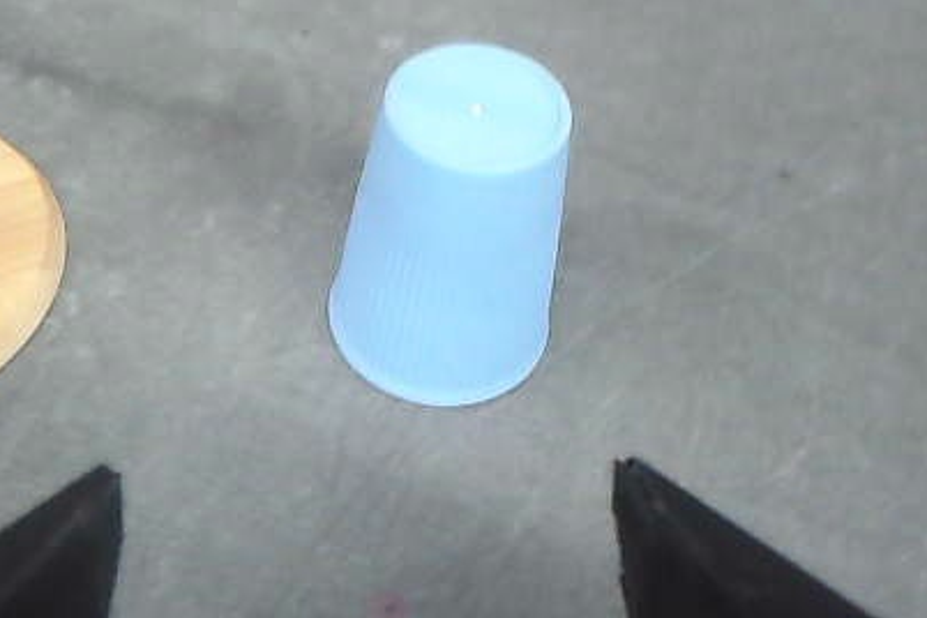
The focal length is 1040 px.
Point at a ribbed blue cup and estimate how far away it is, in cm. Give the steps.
Position in the image: (443, 287)
Endpoints: (416, 402), (508, 52)
Span in pixels = √((508 - 416)² + (402 - 52)²) = 362 px
True span ≈ 12.6 cm
Distance from the camera = focal length · true span / span in pixels = 1040 · 12.6 / 362 = 36.2 cm
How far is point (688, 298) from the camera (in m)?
0.411
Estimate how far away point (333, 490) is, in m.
0.350
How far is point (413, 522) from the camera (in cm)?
34.5
